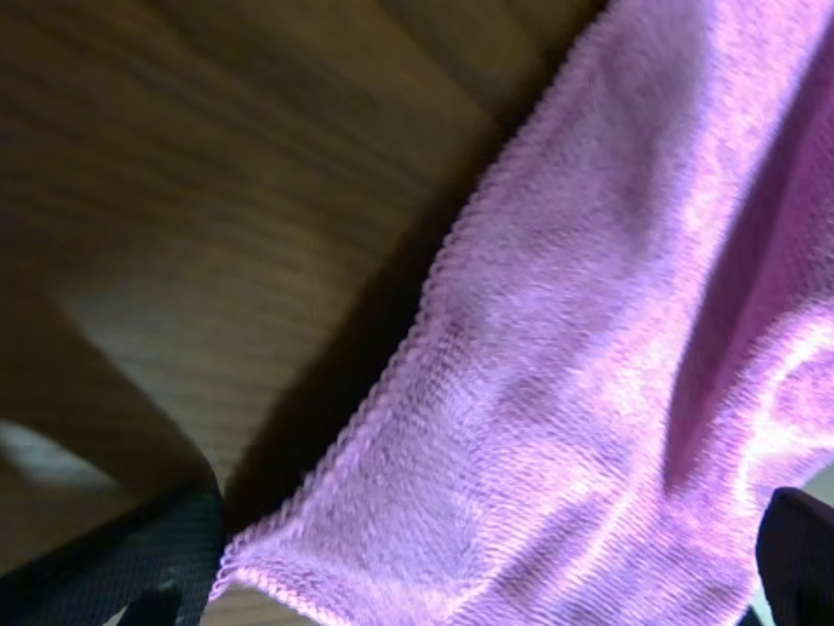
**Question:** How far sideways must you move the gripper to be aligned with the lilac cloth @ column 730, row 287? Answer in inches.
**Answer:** Best guess: 2.9 in right.

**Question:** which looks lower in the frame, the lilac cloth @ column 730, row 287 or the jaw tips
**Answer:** In the frame, the jaw tips appear lower than the lilac cloth @ column 730, row 287.

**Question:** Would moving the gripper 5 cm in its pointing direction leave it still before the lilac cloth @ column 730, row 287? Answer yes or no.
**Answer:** yes

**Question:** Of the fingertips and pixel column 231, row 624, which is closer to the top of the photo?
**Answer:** The fingertips are nearer the top of the photo than pixel column 231, row 624.

